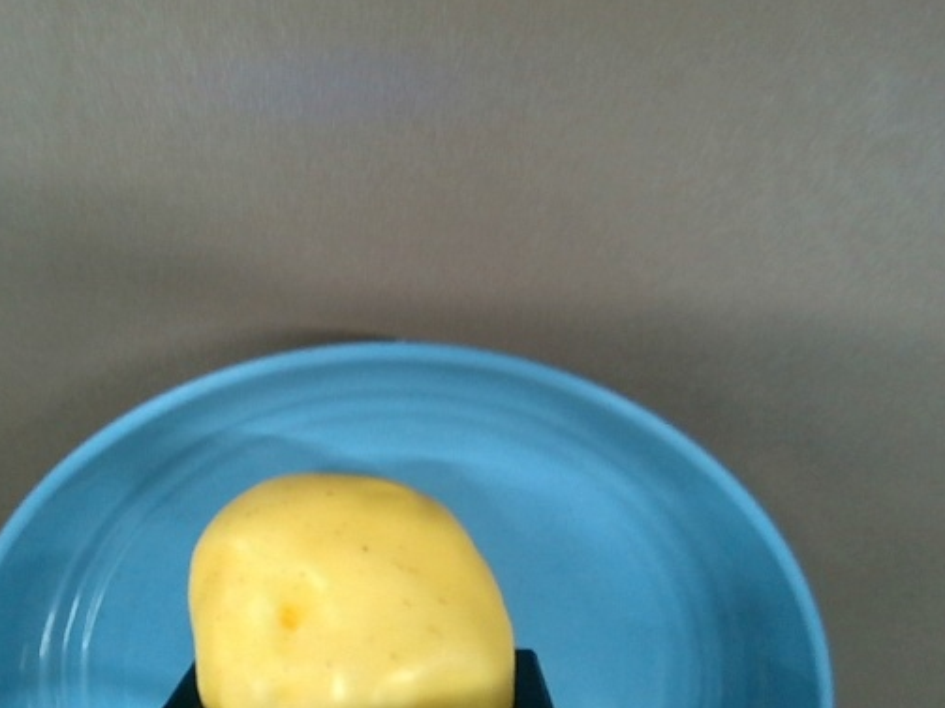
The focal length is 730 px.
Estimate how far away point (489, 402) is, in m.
0.153
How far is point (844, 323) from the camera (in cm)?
16.0
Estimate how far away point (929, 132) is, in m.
0.149
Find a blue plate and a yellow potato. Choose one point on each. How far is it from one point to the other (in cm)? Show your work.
Blue plate: at (652, 586), depth ≈ 16.9 cm
Yellow potato: at (352, 628), depth ≈ 12.2 cm
Offset across the image ≈ 6.6 cm
Depth offset = 16.9 - 12.2 = 4.7 cm
Distance = √(offset across the image² + depth offset²) = √(6.6² + 4.7²) = 8.1 cm
